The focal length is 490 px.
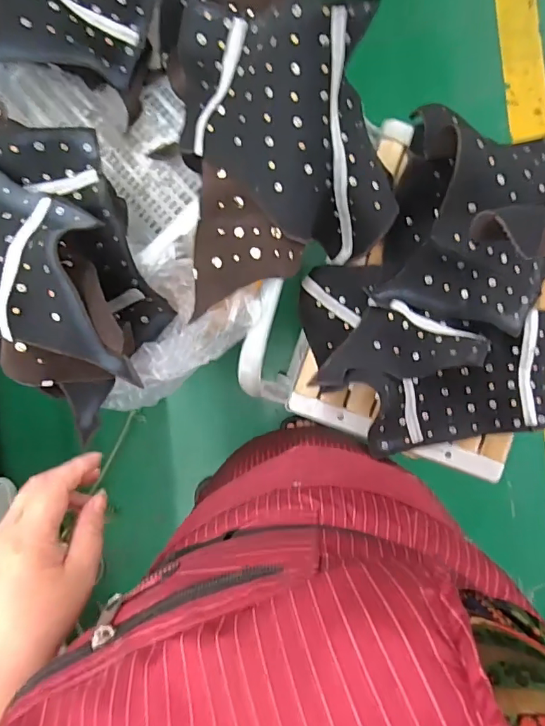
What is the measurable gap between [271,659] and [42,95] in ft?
2.45

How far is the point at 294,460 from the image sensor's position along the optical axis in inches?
19.65

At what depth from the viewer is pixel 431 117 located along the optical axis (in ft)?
1.94

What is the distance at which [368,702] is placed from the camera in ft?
0.49

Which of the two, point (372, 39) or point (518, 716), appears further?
point (372, 39)

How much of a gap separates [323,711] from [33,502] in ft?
0.80

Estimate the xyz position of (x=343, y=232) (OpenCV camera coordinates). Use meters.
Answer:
(0.086, -0.157, 0.589)

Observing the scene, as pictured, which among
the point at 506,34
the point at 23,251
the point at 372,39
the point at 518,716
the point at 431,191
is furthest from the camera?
the point at 372,39

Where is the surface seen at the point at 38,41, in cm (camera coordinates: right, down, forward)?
(-25.2, -34.8, 53.5)

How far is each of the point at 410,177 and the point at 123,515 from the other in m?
0.95

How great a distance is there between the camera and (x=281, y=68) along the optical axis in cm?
47.5

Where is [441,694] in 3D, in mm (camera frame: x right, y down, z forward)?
(49, 97, 143)

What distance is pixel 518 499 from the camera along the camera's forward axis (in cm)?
110.9

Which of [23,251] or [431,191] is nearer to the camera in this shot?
[23,251]

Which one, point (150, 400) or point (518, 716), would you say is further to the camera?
point (150, 400)

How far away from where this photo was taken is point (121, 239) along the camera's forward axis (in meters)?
0.52

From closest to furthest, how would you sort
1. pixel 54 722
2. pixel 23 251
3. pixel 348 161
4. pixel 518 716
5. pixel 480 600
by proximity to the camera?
1. pixel 518 716
2. pixel 54 722
3. pixel 480 600
4. pixel 23 251
5. pixel 348 161

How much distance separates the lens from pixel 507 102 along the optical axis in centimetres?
112.1

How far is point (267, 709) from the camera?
161 millimetres

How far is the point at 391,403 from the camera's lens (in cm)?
56.6

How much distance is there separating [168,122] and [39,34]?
16.2 centimetres

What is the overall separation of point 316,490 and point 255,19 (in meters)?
0.48

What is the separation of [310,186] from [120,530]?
36.43 inches
